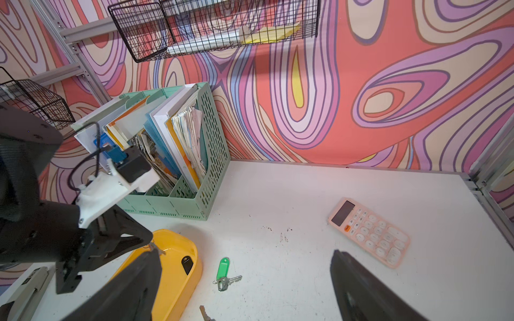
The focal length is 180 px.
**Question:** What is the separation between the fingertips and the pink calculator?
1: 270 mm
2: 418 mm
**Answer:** 2

